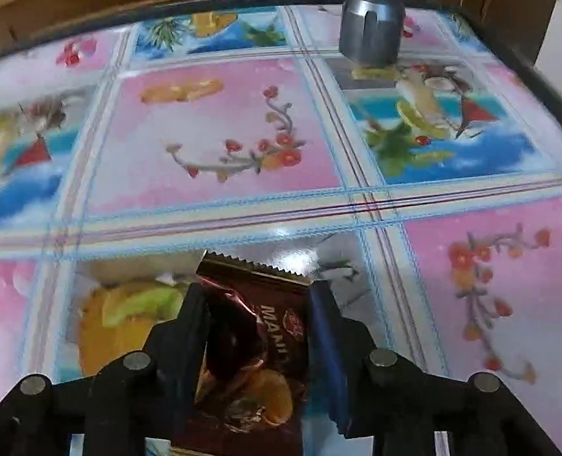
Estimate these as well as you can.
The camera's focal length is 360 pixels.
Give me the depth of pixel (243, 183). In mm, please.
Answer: The range from the camera to pixel (243, 183) is 162 millimetres.
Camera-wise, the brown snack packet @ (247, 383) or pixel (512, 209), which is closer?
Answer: Of pixel (512, 209) and the brown snack packet @ (247, 383), the one nearer the lens is the brown snack packet @ (247, 383).
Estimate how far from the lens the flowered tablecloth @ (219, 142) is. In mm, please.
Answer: Seen from the camera, the flowered tablecloth @ (219, 142) lies at a depth of 178 millimetres.
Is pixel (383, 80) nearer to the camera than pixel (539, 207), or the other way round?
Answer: Of pixel (539, 207) and pixel (383, 80), the camera is closer to pixel (539, 207).
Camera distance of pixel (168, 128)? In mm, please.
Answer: Measured from the camera, pixel (168, 128) is 184 millimetres away.
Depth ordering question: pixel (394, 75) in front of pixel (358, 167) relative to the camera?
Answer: No
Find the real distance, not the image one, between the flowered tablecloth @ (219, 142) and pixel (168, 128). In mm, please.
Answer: Taking depth into account, the flowered tablecloth @ (219, 142) and pixel (168, 128) are 33 millimetres apart.
